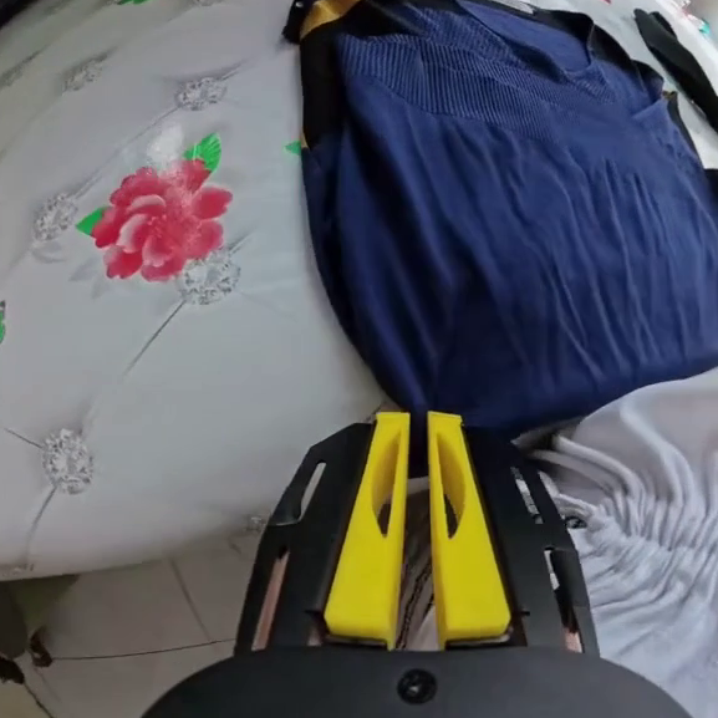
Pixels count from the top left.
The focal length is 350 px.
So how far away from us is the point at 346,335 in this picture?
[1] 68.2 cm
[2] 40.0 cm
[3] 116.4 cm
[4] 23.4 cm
4
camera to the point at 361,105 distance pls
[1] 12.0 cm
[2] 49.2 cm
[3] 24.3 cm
3
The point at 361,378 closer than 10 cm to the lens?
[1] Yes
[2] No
2
